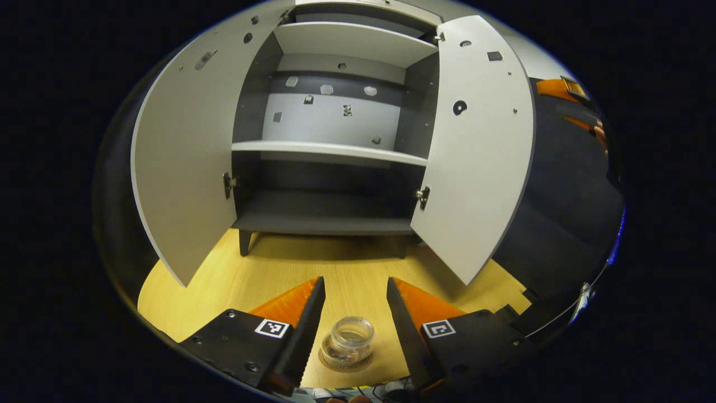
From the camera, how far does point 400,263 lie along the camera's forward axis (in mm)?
466

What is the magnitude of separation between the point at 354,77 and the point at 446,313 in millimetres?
710

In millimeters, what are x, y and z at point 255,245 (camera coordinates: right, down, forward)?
(-297, 134, 447)

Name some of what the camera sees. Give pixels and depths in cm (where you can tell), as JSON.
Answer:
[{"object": "cabinet", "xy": [335, 151], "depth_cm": 33.4}, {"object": "coaster", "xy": [342, 363]}, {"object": "bottle", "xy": [351, 337]}, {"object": "wooden table", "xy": [346, 269], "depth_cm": 42.5}]

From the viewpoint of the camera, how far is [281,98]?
1.563 ft

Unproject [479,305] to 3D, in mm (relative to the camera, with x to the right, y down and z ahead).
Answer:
(314, 294, 309)

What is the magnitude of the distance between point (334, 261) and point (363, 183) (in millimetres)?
322

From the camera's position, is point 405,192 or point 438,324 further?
point 405,192

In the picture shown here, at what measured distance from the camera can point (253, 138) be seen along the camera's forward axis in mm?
440

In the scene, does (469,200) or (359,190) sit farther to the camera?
(359,190)

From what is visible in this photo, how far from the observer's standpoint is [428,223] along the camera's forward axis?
0.36 meters

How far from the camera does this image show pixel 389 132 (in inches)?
23.43

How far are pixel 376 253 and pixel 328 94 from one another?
610mm

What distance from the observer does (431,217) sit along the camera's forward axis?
13.94 inches

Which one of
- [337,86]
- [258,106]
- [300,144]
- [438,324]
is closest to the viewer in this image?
[438,324]

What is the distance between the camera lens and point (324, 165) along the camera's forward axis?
0.57 m

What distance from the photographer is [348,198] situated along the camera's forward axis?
56.8 centimetres

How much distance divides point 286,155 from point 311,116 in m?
0.17
